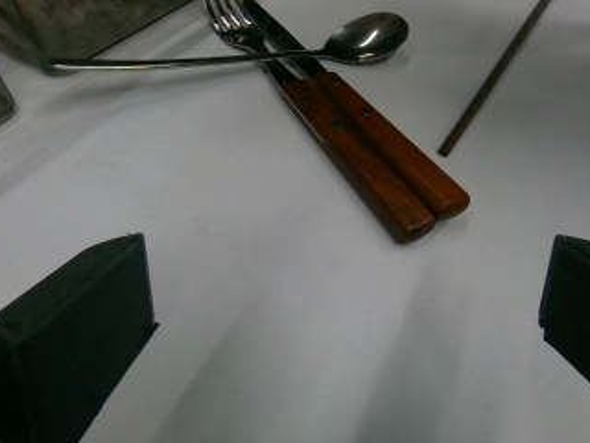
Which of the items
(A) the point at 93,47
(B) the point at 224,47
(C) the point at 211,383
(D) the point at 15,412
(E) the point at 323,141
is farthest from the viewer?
(B) the point at 224,47

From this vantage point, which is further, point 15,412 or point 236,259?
point 236,259

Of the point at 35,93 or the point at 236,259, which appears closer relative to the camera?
the point at 236,259

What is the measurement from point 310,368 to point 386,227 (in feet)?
0.205

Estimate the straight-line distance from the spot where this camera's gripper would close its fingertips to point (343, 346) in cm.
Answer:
3.4

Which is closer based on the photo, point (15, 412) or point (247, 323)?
point (15, 412)

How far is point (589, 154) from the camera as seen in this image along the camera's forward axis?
196 millimetres

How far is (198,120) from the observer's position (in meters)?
0.183

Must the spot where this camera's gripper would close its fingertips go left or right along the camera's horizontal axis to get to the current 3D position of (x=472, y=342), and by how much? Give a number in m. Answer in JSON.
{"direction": "right", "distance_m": 0.045}

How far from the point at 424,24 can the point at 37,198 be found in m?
0.247

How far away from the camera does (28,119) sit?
17.4 cm

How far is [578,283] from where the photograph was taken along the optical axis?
0.070m

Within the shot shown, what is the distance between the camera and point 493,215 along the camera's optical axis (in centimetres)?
16.5

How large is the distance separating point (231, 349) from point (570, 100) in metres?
0.233

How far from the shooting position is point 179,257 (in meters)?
0.140

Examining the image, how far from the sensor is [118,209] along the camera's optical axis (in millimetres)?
150

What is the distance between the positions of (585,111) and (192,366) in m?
0.243

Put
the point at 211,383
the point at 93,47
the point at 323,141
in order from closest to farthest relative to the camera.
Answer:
the point at 211,383, the point at 323,141, the point at 93,47

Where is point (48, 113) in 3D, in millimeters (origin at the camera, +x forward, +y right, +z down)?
(177, -107, -47)

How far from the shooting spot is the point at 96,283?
0.221 ft

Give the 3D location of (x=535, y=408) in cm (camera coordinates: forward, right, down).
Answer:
(11.8, 7.3, 5.7)

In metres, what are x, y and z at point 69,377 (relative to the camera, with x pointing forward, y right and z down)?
(0.062, -0.034, 0.024)

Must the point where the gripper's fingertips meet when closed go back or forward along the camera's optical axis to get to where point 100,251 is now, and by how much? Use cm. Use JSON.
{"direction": "back", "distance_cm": 3.6}

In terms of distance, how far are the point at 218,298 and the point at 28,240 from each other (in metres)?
0.069

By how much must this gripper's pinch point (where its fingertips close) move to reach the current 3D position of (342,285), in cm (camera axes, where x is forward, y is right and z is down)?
(2.5, 0.3, 1.5)

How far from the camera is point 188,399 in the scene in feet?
0.369

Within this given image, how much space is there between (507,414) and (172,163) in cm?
14.8
